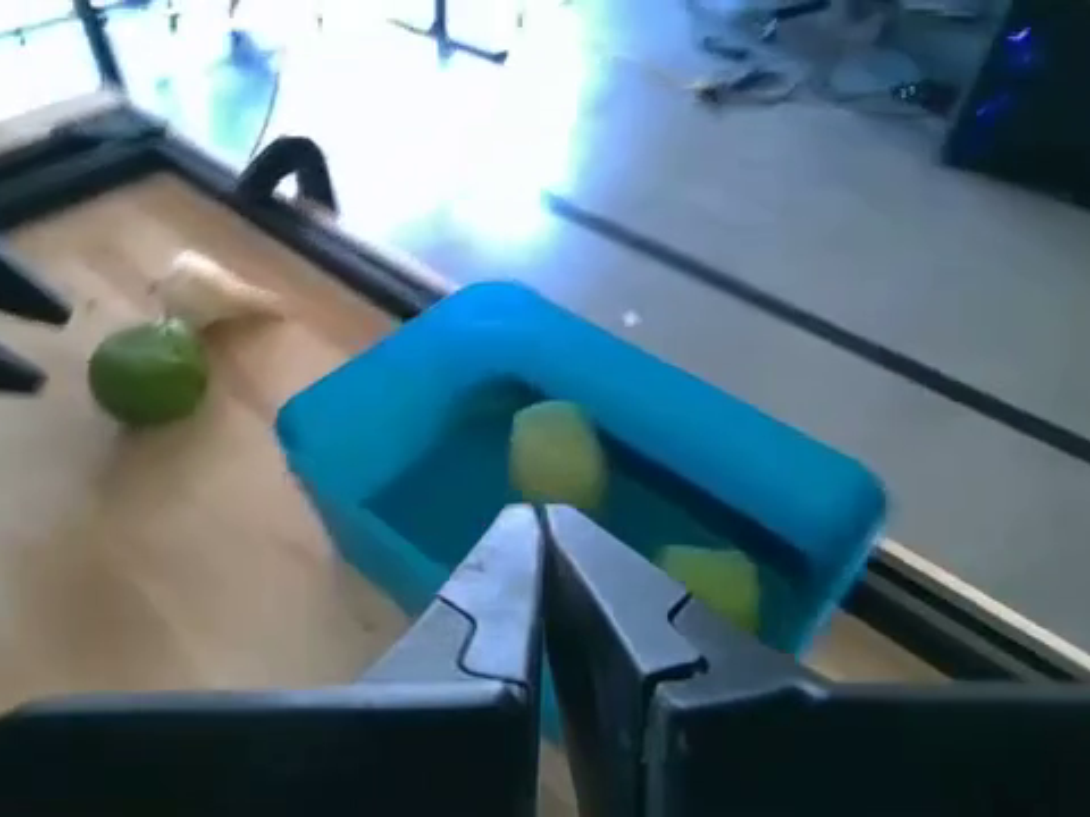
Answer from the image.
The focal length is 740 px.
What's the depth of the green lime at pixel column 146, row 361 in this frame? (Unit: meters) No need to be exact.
Approximately 0.33 meters
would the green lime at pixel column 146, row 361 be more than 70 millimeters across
Nope
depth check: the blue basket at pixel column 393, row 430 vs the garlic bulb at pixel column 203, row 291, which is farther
The garlic bulb
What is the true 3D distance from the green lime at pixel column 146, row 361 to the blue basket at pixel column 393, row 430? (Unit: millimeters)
Approximately 120 millimeters
